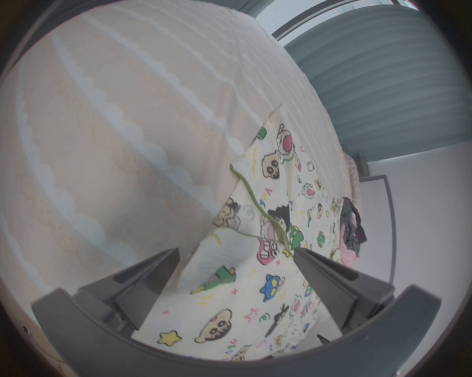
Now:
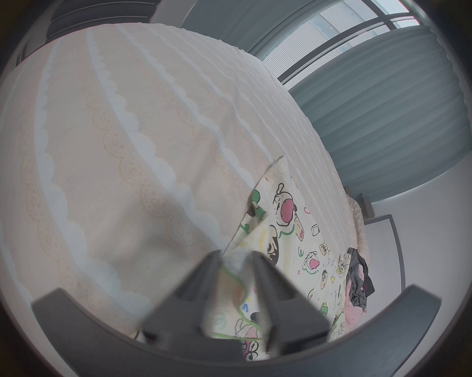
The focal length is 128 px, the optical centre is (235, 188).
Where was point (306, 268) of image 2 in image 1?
[304, 193]
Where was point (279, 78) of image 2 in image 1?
[274, 34]
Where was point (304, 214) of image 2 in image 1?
[301, 152]
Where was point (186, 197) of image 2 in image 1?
[222, 127]
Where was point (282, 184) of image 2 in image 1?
[282, 124]
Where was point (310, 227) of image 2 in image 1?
[306, 163]
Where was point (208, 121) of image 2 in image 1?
[225, 78]
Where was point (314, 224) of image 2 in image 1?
[309, 161]
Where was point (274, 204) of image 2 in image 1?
[277, 140]
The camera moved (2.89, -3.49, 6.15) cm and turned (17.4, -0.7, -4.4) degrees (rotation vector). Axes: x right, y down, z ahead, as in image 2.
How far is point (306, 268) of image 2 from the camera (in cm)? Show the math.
In image 1: (304, 193)
Lens distortion: too large to triangulate
Estimated depth ≈ 16.8 cm
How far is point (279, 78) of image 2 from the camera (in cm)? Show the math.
In image 1: (274, 34)
Lens distortion: too large to triangulate
Estimated depth ≈ 101.7 cm
